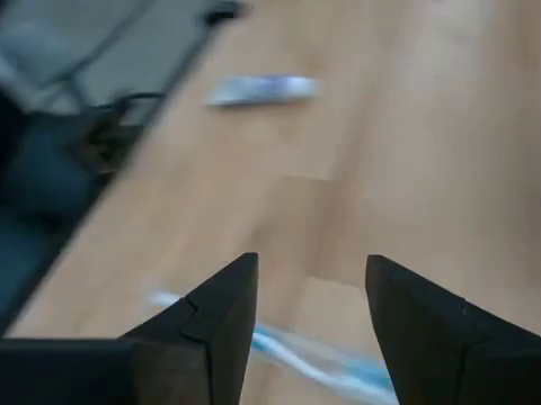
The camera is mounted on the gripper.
- what is distance of the tube at (263, 90) to the camera
Measure in millimetres. A rough figure will do. Digits only.
= 334
- Could you work out the distance between the tube at (263, 90) and the toothbrush at (304, 359)? Measure in millimetres. A rough figure will do. Digits only.
= 231
- Depth of the spot at pixel (317, 347) from the viewer? Measure in millimetres. A rough figure will do. Digits only.
= 209
- Farther one, the toothbrush at (304, 359) or the spot at pixel (91, 133)?
= spot at pixel (91, 133)
- How far is the spot at pixel (281, 98) located from the spot at pixel (207, 39)? Measure in millimetres. A rough figure will do. Digits only.
= 171
- Depth reading at the spot at pixel (516, 198)? Measure in millimetres. A rough figure will do. Digits only.
= 229
- Compute the depth of the spot at pixel (296, 188) in camera coordinates. Measure in millimetres. A rough figure will do. Digits only.
= 279
